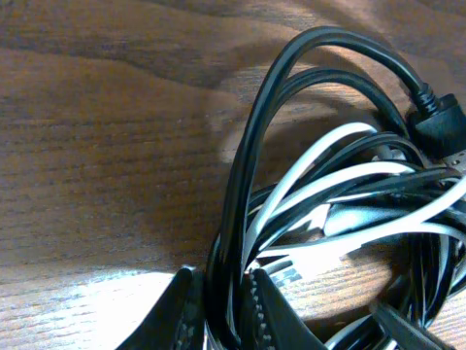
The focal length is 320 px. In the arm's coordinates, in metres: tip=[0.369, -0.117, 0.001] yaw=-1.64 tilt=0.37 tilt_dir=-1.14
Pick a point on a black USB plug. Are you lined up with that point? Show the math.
Black USB plug: pixel (445, 135)
Where the gripper would land: (220, 286)
Error right in the picture ≈ 0.077 m
Error up in the picture ≈ 0.043 m
Picture right, in the arm's axes = (cos(yaw), sin(yaw)) = (cos(-1.64), sin(-1.64)) = (-0.069, -0.998)
Picture up, in the arm's axes = (-sin(yaw), cos(yaw)) = (0.998, -0.069)
Move = error right · picture right + error up · picture up = 0.077 · (-0.069, -0.998) + 0.043 · (0.998, -0.069) = (0.038, -0.080) m
New position = tip + move = (0.369, -0.117) + (0.038, -0.080) = (0.407, -0.197) m
Distance to move = √(0.038² + (-0.080)²) = 0.089 m
Lined up (within 0.02 m)? 0.089 ≥ 0.02, so no
